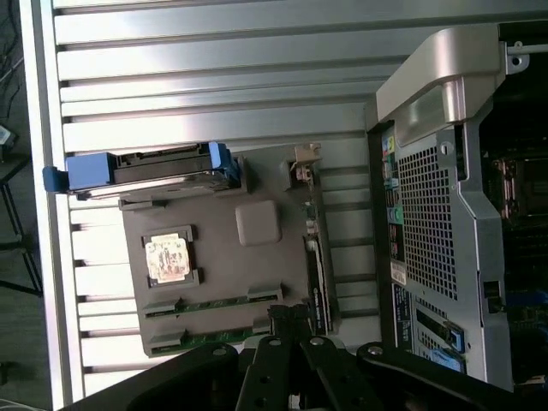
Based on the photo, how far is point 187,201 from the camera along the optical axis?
362 mm

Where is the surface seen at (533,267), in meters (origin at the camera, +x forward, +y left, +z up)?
(0.356, -0.279, -0.062)

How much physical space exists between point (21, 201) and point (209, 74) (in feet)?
3.776

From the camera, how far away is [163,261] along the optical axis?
349 millimetres

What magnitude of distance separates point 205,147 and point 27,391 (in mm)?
1452

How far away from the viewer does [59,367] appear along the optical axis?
370 millimetres

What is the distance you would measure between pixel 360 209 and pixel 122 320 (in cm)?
29.0

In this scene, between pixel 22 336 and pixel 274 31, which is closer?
pixel 274 31

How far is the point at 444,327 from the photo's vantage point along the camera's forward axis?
28.8 centimetres

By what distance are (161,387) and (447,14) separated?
446mm

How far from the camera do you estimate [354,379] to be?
0.084 m

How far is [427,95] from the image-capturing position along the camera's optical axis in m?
0.235

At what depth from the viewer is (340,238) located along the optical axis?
37.4cm

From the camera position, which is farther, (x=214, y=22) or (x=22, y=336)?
(x=22, y=336)

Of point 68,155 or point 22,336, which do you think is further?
point 22,336

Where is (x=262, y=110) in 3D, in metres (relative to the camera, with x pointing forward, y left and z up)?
(0.371, 0.012, 0.110)

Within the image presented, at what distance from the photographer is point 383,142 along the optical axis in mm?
350
